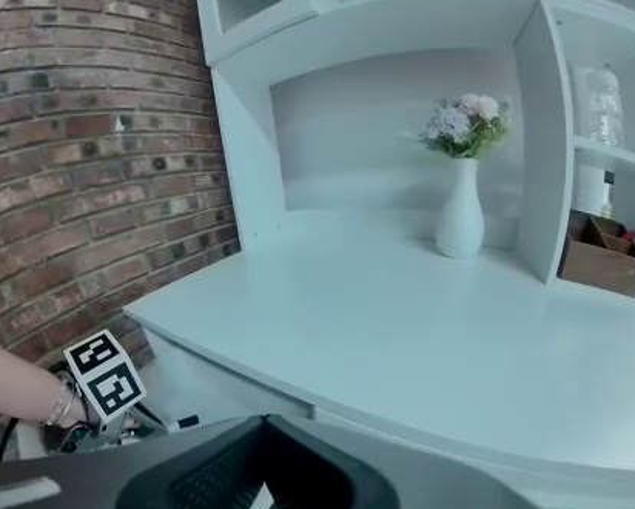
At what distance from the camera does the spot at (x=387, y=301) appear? 31.9 cm.
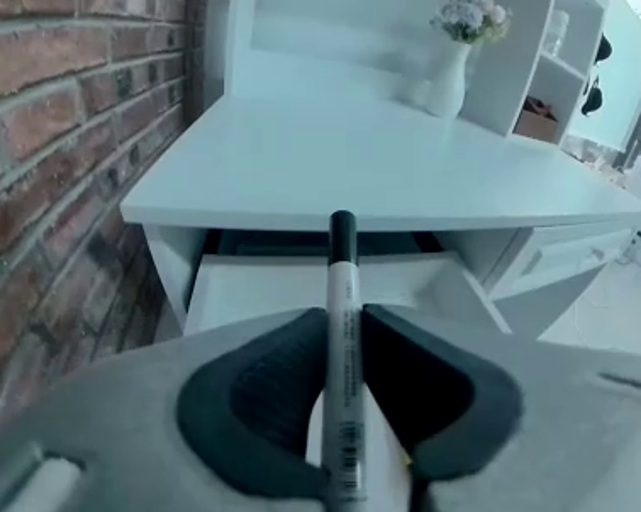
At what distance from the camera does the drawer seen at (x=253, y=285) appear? 31.0 cm.
